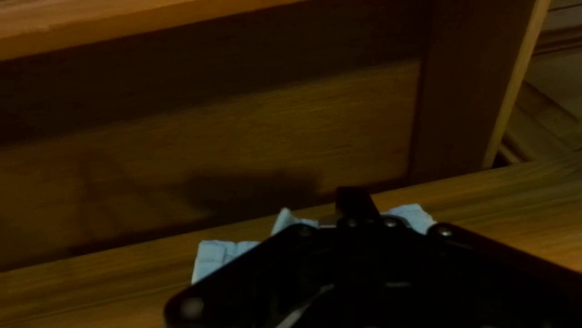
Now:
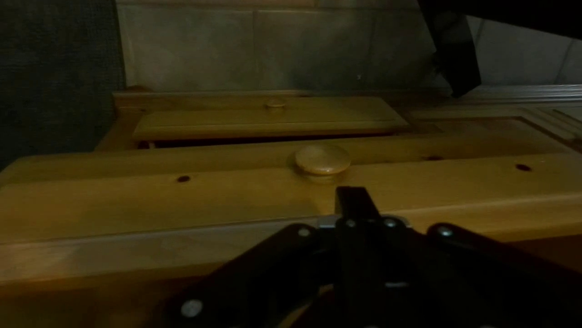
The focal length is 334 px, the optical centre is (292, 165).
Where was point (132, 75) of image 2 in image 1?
out of view
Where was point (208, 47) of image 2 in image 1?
out of view
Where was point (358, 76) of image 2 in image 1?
out of view
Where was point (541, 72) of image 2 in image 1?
out of view
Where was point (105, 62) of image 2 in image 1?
out of view
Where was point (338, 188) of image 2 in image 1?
on the gripper
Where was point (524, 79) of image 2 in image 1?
out of view
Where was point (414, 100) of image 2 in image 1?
out of view
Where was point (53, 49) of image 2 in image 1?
out of view
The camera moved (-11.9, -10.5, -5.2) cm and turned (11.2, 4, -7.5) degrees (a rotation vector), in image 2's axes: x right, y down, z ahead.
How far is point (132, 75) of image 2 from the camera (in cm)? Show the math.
Match in image 1: out of view, so can't triangulate
Depth by eye ~ 84.0 cm
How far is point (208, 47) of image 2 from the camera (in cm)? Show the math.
Match in image 1: out of view, so can't triangulate
Depth by eye ~ 83.6 cm
